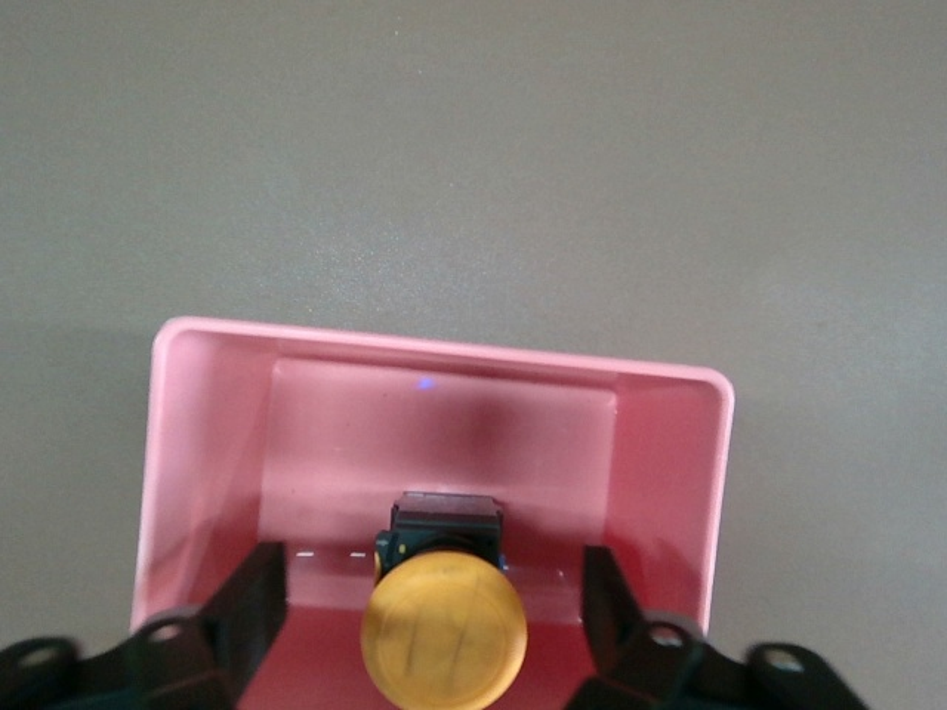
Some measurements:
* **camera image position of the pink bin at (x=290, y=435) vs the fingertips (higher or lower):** higher
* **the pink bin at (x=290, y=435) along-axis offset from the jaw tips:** 0.05 metres
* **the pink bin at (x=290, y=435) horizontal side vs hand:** left
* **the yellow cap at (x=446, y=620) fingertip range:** 0.03 metres
